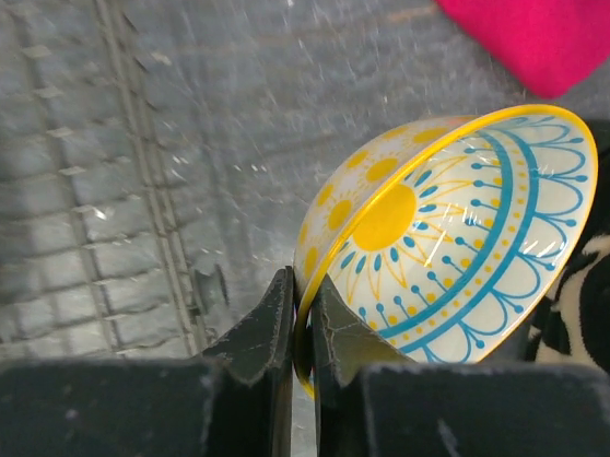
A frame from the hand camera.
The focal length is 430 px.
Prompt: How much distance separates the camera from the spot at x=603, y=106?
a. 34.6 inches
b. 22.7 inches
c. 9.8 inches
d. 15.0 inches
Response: d

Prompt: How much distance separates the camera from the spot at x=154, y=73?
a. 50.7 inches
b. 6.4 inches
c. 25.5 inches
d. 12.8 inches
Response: d

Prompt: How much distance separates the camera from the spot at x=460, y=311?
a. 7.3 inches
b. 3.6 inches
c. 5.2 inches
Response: a

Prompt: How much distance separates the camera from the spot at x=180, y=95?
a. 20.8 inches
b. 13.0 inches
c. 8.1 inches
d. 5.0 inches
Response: b

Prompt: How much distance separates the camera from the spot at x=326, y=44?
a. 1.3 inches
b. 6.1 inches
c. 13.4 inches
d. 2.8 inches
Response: c

